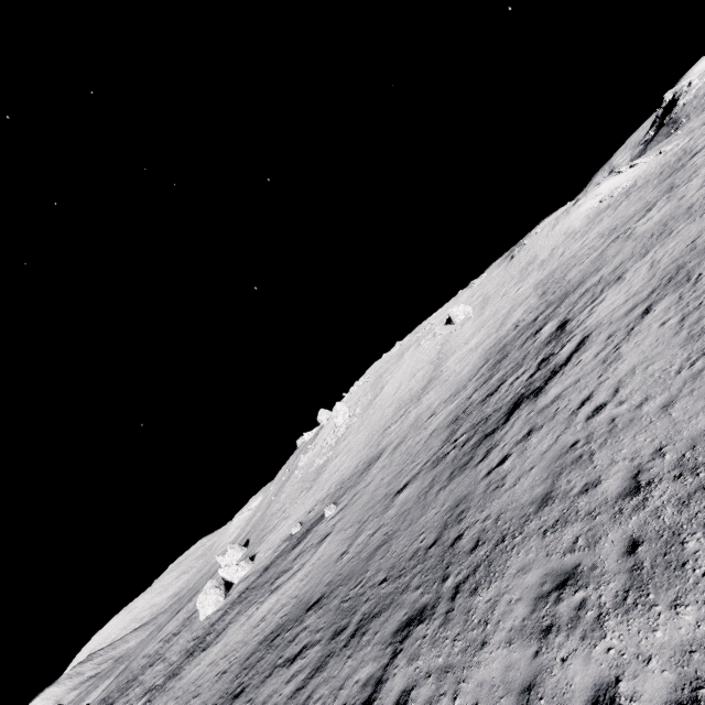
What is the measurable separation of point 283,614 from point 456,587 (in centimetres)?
1251

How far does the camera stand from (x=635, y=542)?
5.81 metres

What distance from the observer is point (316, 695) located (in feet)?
30.4

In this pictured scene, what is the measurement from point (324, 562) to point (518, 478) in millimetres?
12974

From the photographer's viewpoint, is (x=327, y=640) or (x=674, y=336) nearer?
(x=674, y=336)

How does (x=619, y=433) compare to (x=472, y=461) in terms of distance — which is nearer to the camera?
(x=619, y=433)

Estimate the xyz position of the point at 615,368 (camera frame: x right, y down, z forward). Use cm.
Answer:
(830, 50, 1114)

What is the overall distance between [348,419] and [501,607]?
4721cm

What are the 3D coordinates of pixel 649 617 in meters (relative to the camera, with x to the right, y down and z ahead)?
(4.00, 3.57, 4.75)

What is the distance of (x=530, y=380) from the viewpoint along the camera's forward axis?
54.3ft

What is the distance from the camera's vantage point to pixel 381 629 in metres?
9.44

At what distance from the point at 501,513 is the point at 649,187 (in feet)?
128

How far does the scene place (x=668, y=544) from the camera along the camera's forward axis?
17.6 ft

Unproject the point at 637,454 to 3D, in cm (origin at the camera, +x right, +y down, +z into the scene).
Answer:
(597, 214, 739)

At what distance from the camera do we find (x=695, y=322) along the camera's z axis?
9.78 m

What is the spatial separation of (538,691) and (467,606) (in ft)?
8.50

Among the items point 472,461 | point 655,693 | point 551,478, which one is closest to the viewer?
point 655,693

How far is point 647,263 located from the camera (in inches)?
680

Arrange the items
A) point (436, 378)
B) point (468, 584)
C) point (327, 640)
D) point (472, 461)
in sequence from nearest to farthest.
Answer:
point (468, 584) < point (327, 640) < point (472, 461) < point (436, 378)

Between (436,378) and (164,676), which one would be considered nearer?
(164,676)

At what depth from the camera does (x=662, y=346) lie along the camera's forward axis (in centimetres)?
1006

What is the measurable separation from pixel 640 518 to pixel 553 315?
19822 mm

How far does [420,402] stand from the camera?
35.4 metres
